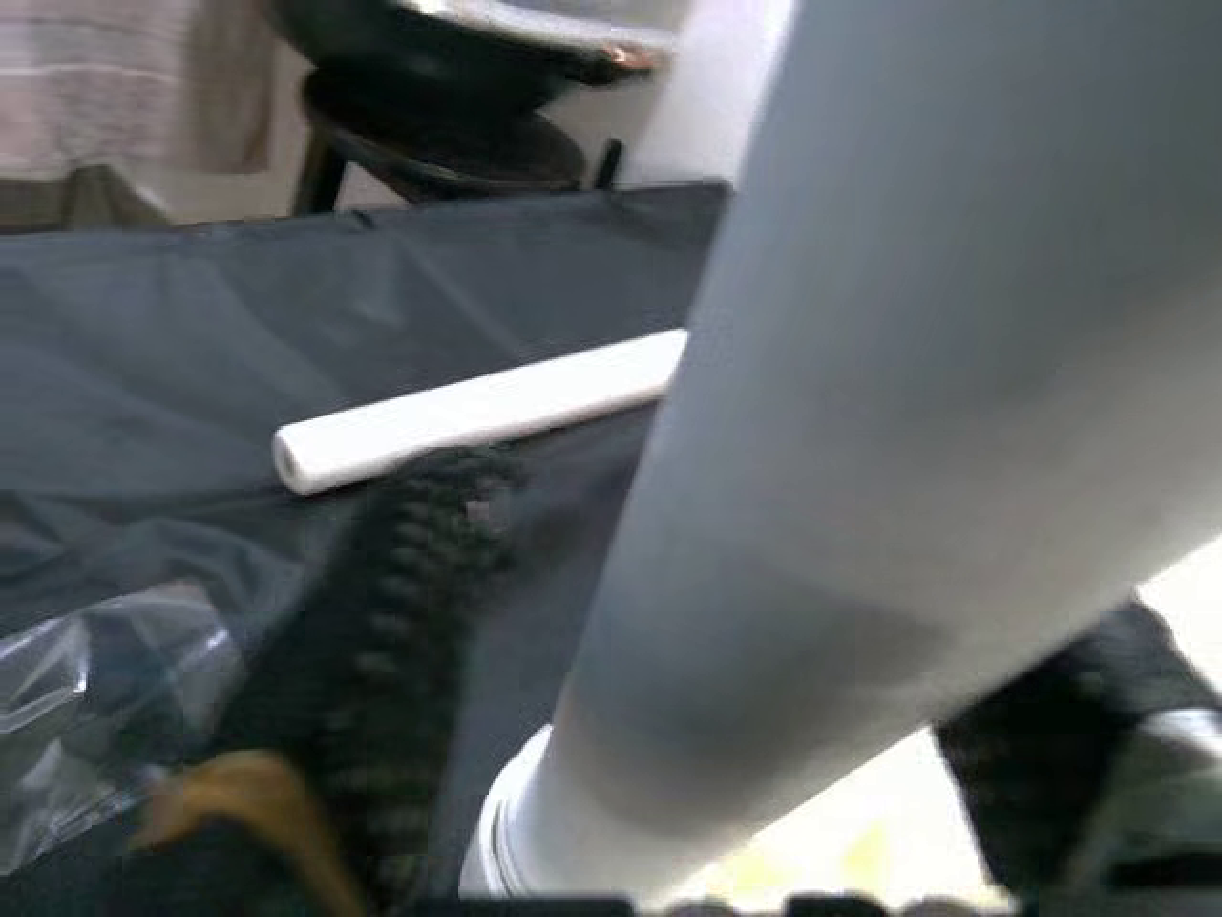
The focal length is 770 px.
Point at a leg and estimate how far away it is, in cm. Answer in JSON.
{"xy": [858, 423], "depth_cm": 5.7}
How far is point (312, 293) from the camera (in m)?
0.40
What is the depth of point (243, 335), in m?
0.35
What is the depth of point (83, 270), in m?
0.35
